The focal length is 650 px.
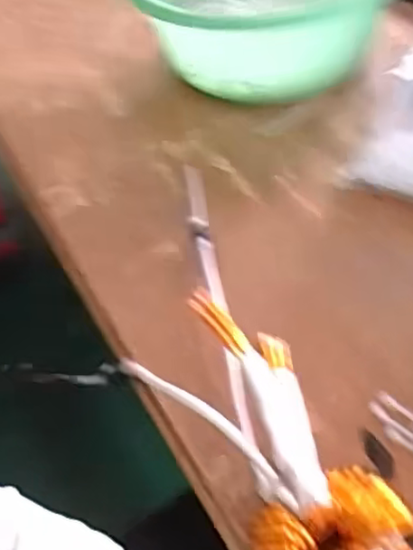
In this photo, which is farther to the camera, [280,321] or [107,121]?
[107,121]

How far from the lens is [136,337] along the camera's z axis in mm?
541

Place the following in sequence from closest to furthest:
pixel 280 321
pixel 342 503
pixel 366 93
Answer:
pixel 342 503
pixel 280 321
pixel 366 93

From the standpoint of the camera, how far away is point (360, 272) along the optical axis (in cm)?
52.7

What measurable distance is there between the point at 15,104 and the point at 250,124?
1.007 ft

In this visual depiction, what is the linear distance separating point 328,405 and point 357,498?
110 mm

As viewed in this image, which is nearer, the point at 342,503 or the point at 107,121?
the point at 342,503

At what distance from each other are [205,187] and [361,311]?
236mm

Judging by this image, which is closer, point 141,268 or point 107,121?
point 141,268

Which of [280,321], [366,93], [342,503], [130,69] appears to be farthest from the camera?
[130,69]

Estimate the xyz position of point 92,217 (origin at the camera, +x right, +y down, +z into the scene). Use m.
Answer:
(-0.107, -0.053, 0.649)

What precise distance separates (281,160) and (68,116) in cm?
26.4

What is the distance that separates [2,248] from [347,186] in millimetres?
1238

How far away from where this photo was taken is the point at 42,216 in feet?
2.159

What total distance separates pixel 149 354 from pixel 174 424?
0.085m

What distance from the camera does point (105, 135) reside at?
2.510ft

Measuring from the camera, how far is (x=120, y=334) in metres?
0.549

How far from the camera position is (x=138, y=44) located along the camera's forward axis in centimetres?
89.3

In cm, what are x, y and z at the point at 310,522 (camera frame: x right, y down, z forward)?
(5.9, 14.1, 35.2)

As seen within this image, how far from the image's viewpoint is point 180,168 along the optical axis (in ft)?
2.241

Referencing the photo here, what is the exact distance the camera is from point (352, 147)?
67.2 centimetres

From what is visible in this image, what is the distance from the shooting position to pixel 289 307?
534 millimetres

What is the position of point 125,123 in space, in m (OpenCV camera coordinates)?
(-0.090, -0.170, 0.780)
